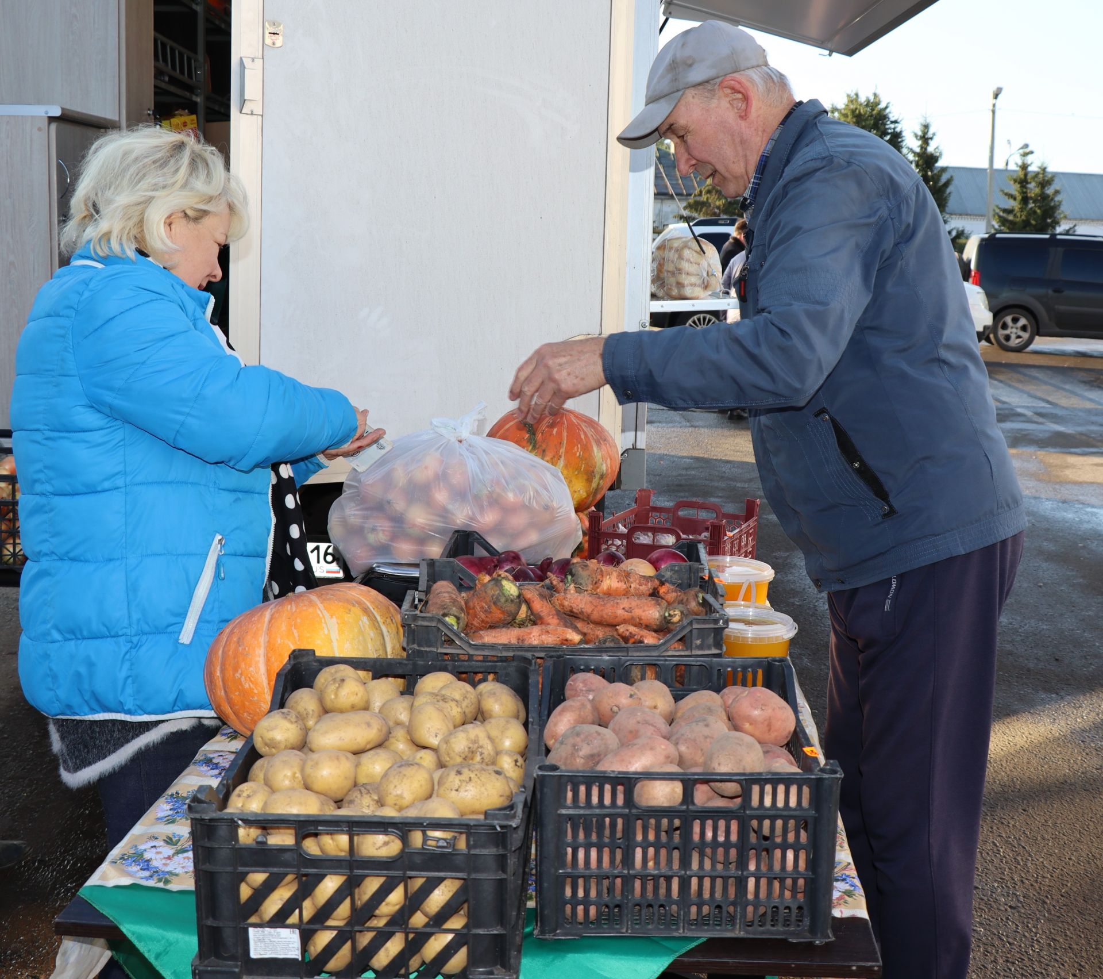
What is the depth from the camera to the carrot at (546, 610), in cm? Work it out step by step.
Edges: (521, 587), (577, 630)
Real size across the view: about 15.3 cm
Size in the image = sqrt((577 - 521)^2 + (630 - 587)^2) = 71 px
Focal length: about 1060 px
Distance from the camera = focal length * real size / size in the image = 1060 * 15.3 / 71 = 228.4 cm
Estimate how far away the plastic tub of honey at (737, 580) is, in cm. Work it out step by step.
Edges: (711, 572), (774, 572)
Real size across the view: about 17.2 cm
Size in the image = 774 - 711 = 63 px
Distance from the camera = focal length * real size / size in the image = 1060 * 17.2 / 63 = 289.4 cm
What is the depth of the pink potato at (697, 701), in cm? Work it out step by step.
Edges: (675, 712), (726, 712)
Real size across the view: about 8.8 cm
Size in the image = 726 - 675 = 51 px
Distance from the camera = focal length * real size / size in the image = 1060 * 8.8 / 51 = 182.9 cm
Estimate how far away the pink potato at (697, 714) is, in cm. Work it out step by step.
Edges: (670, 727), (730, 723)
Real size across the view: about 9.8 cm
Size in the image = sqrt((730 - 670)^2 + (727 - 723)^2) = 60 px
Distance from the camera = focal length * real size / size in the image = 1060 * 9.8 / 60 = 173.1 cm
